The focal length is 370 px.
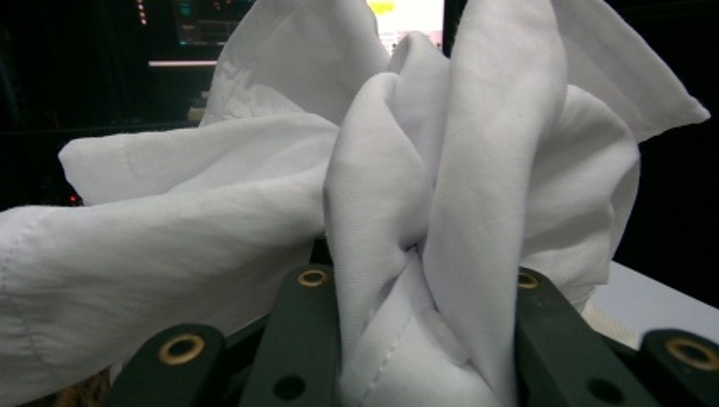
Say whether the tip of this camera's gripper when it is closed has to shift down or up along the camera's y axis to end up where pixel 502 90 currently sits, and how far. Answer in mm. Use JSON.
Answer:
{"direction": "up", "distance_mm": 30}

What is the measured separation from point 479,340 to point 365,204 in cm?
3.3

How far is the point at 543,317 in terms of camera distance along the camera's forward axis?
6.9cm

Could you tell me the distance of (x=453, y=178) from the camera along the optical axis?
2.78 inches

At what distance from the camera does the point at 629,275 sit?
1.609 ft

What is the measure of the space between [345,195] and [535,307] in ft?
0.142

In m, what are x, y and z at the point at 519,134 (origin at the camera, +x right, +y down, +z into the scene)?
(0.030, -0.013, 0.068)

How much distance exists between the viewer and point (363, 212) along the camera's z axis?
0.243ft

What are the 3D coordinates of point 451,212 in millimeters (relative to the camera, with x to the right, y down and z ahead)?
(18, 2, 71)

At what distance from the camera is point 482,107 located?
7.1cm

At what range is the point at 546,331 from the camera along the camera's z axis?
65 millimetres

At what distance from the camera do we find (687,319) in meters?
0.411

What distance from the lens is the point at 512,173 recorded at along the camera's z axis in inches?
2.62

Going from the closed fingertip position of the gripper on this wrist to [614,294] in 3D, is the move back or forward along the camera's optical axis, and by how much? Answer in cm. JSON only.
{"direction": "forward", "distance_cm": 33.9}

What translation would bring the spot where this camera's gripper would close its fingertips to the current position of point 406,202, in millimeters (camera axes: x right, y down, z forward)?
(0, -8, -36)

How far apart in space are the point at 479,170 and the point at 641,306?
49.6 cm

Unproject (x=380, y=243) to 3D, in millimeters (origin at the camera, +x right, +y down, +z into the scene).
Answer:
(4, 8, 75)

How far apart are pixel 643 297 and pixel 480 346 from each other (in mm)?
508

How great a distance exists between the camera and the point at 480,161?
6.8cm

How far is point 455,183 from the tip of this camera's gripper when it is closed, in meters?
0.045
